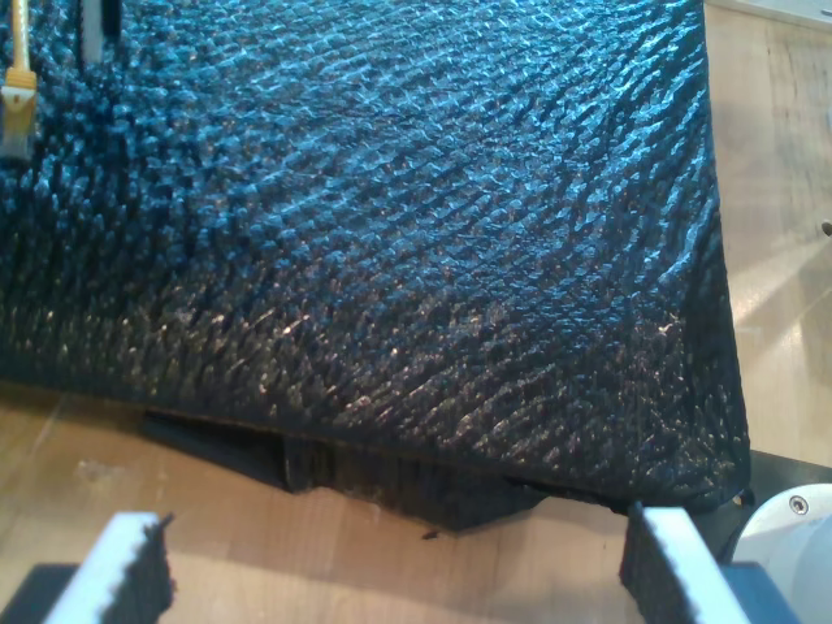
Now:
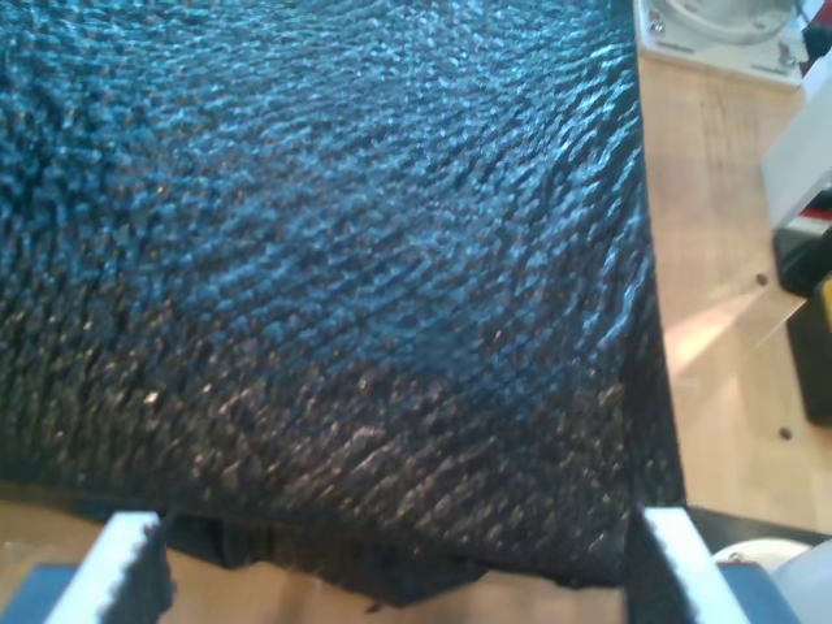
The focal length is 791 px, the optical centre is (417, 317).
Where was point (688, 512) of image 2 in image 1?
[746, 457]
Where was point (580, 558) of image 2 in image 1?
[638, 482]
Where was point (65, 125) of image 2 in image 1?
[132, 64]
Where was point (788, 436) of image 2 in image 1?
out of view
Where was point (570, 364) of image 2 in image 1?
[630, 298]
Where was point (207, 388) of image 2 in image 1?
[271, 310]
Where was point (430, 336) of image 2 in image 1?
[489, 267]
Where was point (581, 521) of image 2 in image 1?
[639, 448]
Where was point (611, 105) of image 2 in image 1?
[676, 46]
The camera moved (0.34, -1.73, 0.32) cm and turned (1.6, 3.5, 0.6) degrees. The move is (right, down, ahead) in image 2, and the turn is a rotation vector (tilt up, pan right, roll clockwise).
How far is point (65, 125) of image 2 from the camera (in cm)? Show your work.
Same point in image 1: (132, 64)
Lens distortion: small
With the camera's turn undone = (132, 64) rotated by (-1.6, -3.5, -0.6) degrees = (76, 86)
Parallax in y = 86 - 125 = -39 px
Pixels from centre = 86 - 317 = -231 px
Depth = (focal length · move down - pixels from centre · move ahead) / parallax = (791 · (-1.73) - (-231) · 0.32) / (-39) = (-1368.43 - (-73.92)) / (-39) = -1294.51 / (-39) = 33.2 cm
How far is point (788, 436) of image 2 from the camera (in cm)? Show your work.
Same point in image 1: out of view, so can't triangulate
Depth by eye ≈ 41.4 cm
